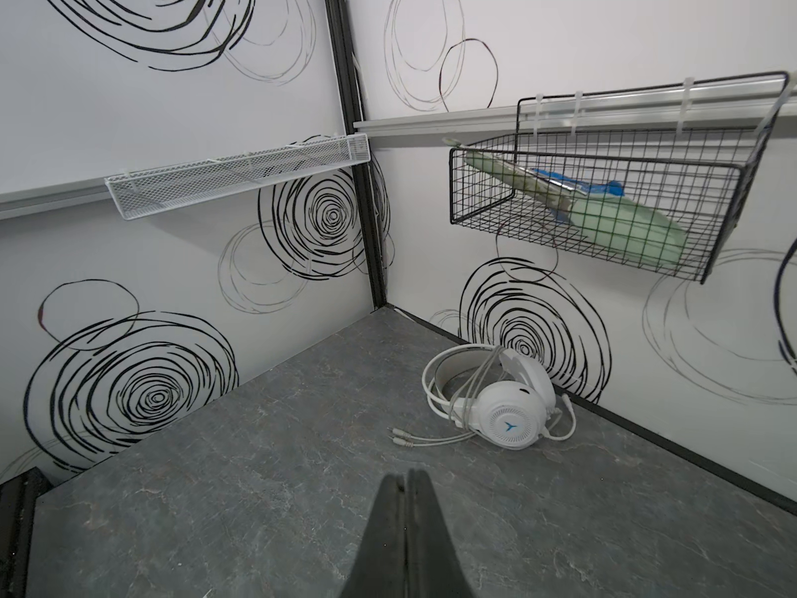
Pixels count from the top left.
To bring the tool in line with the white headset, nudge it right.
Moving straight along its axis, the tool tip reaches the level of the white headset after 0.286 m.
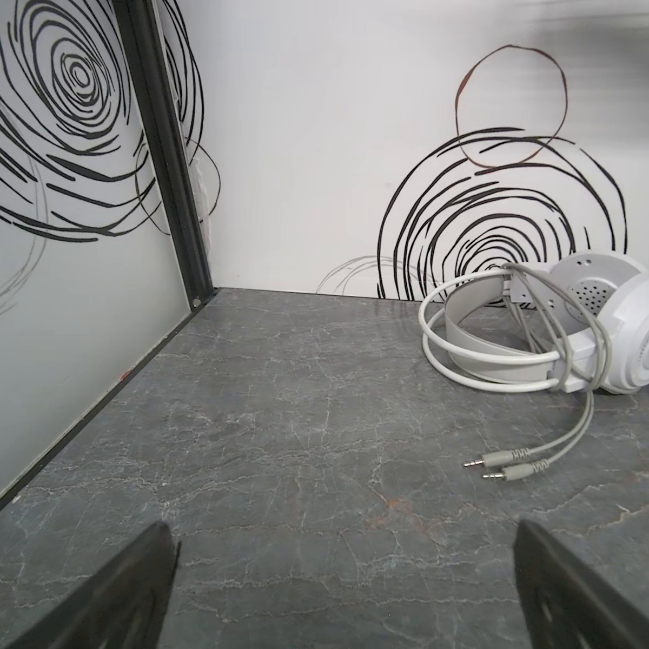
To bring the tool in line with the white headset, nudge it right.
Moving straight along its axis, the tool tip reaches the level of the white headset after 0.200 m.
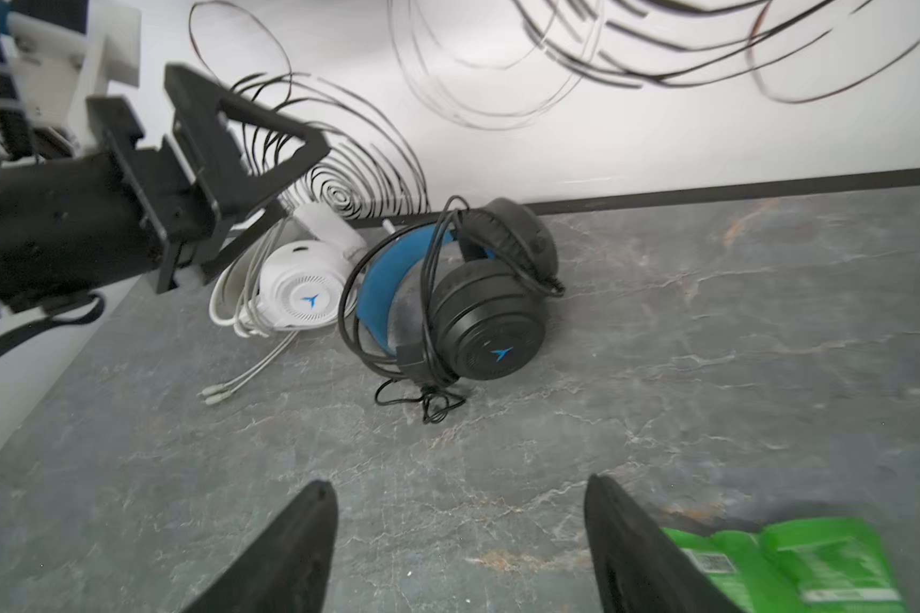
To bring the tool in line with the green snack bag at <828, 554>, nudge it right.
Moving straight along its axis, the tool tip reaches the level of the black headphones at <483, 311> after 0.165 m.
